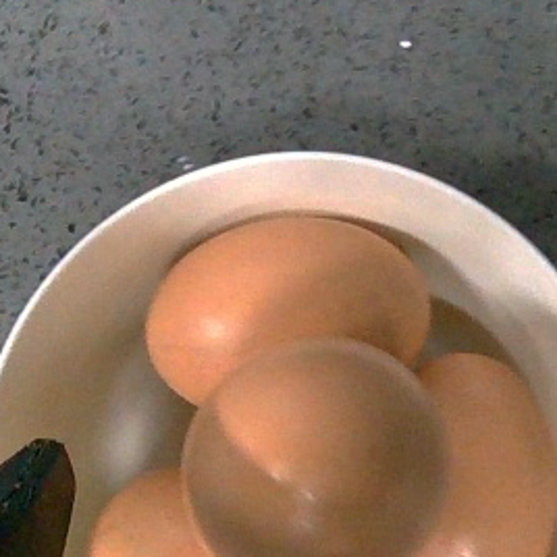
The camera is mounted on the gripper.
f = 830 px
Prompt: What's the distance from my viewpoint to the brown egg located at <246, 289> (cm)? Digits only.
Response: 16

